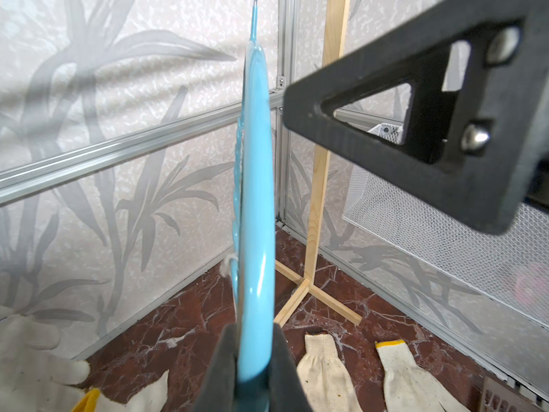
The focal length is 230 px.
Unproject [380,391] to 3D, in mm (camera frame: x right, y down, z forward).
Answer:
(198, 331, 461)

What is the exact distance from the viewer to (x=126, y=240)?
47.7 centimetres

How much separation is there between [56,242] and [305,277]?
1.709 ft

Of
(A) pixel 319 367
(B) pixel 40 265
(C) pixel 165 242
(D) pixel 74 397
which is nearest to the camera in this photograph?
(D) pixel 74 397

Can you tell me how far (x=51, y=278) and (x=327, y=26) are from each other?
59.7 centimetres

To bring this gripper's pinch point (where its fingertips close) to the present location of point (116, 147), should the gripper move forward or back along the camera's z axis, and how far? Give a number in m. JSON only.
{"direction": "forward", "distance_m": 0.265}

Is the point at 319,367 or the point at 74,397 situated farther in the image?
the point at 319,367

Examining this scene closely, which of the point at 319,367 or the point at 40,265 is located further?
the point at 319,367

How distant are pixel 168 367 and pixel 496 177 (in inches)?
22.98

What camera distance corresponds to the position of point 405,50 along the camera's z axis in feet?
0.247

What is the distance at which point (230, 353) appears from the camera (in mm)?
75

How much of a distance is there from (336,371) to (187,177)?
500 mm

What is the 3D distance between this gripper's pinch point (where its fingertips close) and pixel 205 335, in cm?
50.4

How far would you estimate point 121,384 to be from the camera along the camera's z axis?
43.7 cm

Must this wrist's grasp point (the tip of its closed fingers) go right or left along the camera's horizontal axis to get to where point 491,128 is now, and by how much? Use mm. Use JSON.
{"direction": "right", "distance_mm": 68}

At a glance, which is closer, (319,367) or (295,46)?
(319,367)

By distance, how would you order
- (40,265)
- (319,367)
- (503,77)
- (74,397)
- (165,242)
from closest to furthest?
1. (503,77)
2. (74,397)
3. (40,265)
4. (319,367)
5. (165,242)

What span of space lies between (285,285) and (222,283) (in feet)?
0.559

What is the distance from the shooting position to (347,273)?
0.664m

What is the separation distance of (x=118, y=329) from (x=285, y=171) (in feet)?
2.008

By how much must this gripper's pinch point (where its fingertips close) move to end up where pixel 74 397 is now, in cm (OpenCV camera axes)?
(-26.7, 19.6, 19.8)

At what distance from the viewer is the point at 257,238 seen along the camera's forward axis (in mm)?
80

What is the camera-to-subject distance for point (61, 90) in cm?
31.0

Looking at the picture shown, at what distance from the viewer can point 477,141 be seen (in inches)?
2.81

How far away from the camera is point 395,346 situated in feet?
1.681

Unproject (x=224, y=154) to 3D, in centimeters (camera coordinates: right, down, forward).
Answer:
(-13.2, -12.5, 58.8)

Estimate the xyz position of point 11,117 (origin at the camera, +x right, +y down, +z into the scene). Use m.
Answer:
(-0.360, -0.113, 0.282)
